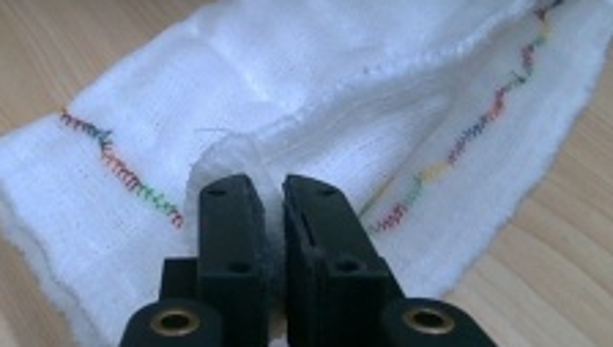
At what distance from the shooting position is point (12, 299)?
0.15 meters

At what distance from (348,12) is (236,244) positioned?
0.522 feet

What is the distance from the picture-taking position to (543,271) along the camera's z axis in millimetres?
199

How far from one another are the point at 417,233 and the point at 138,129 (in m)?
0.09

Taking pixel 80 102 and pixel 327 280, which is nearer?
pixel 327 280

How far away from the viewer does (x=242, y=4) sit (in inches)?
8.58

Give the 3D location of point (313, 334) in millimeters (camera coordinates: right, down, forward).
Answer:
(1, 21, 78)

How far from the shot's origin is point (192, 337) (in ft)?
0.21

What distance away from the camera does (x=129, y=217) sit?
162 millimetres

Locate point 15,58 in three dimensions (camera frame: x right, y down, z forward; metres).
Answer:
(-0.102, -0.041, 0.197)

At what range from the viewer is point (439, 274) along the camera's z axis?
7.36 inches

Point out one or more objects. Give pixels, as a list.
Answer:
- cloth (406, 61)

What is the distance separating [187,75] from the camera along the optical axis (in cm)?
19.4

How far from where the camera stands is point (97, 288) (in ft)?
0.48

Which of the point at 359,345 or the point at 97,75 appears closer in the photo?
the point at 359,345

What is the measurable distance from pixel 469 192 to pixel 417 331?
141mm

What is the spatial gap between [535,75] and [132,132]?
156 millimetres

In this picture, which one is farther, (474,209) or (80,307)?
(474,209)
